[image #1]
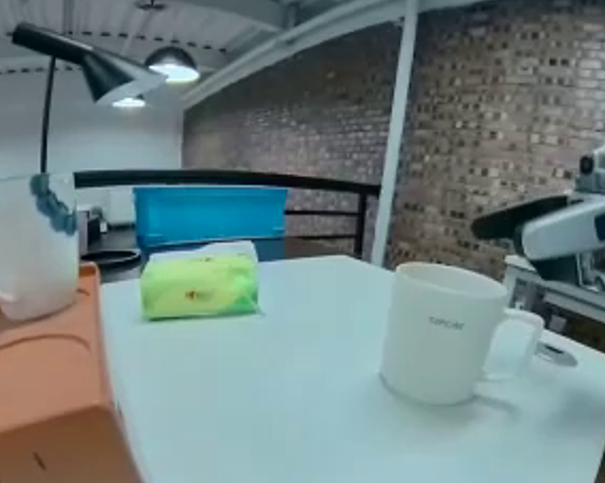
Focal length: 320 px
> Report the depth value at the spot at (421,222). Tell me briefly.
239.5cm from the camera.
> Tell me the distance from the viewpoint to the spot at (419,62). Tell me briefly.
The camera is 238.3cm from the spot at (419,62).
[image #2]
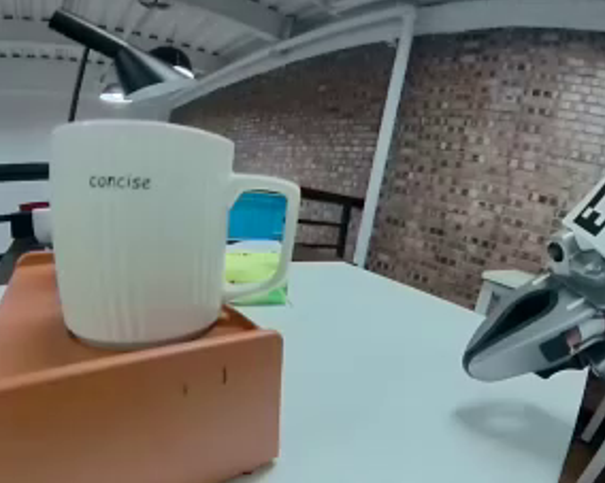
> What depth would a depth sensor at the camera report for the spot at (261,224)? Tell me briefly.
Looks like 101.4cm.
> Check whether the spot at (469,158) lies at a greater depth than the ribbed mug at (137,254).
yes
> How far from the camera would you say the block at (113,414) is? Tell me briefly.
Its depth is about 10.5cm.
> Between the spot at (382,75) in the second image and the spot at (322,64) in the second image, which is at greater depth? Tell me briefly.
The more distant is the spot at (322,64) in the second image.
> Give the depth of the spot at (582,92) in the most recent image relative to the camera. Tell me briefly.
156.5cm.
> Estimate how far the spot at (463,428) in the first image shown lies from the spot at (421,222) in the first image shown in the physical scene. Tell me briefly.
Approximately 235.8cm.
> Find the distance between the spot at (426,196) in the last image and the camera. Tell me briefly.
236.6cm.
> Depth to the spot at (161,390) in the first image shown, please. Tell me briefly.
I'd say 23.0cm.
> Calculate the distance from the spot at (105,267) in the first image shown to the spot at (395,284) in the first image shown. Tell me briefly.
Roughly 59.2cm in a straight line.
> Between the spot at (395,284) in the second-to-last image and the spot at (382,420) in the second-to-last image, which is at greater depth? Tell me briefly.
The spot at (395,284) in the second-to-last image lies farther out.
